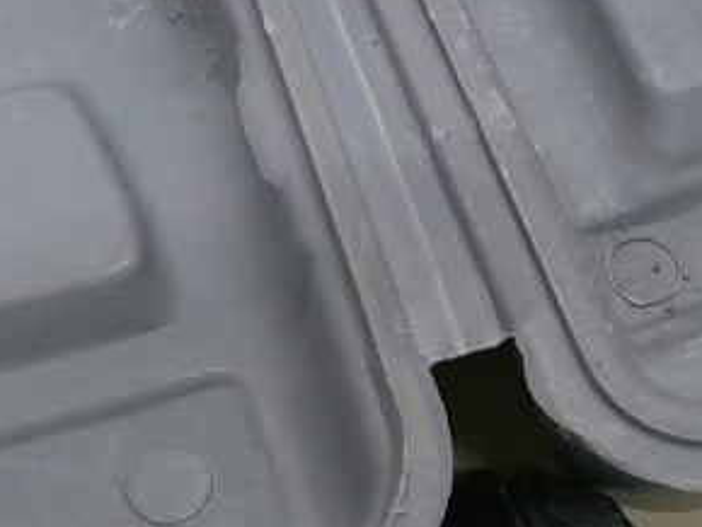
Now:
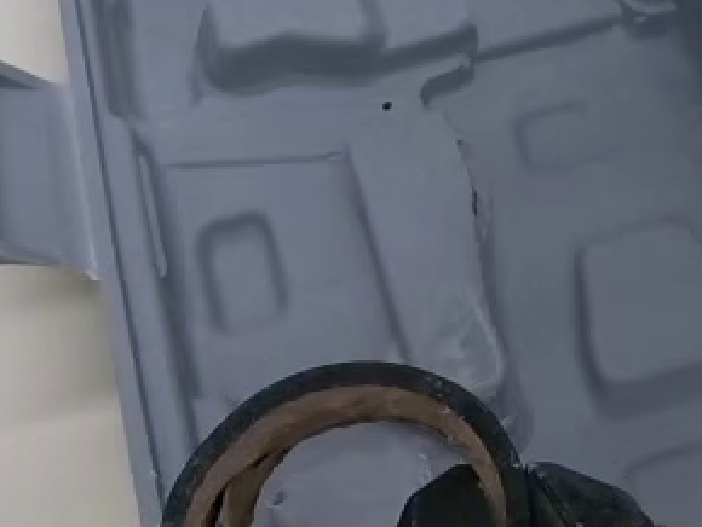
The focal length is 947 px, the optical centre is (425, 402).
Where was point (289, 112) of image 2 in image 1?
out of view
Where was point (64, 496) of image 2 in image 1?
out of view
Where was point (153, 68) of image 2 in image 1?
out of view
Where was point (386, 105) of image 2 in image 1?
out of view
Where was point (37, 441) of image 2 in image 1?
out of view
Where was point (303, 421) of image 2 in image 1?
out of view
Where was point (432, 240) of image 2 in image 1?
out of view
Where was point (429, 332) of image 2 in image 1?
out of view
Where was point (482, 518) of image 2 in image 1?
on the gripper
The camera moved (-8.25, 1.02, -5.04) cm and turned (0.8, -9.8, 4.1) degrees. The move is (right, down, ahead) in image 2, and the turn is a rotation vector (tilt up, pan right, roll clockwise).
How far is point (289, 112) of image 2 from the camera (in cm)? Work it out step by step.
Same point in image 1: out of view, so can't triangulate
Estimated depth: about 16.9 cm
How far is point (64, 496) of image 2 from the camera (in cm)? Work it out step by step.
Same point in image 1: out of view, so can't triangulate
Estimated depth: about 15.3 cm
